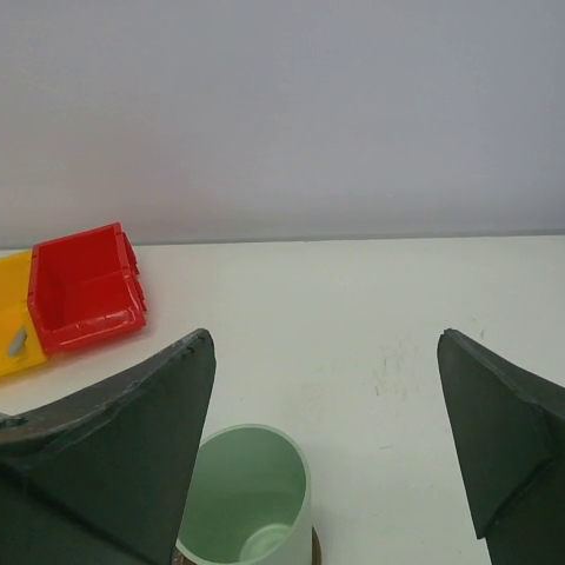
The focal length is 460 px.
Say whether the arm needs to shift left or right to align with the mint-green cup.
I'm going with left.
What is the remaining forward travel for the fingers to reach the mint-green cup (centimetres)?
That'd be 0.6 cm.
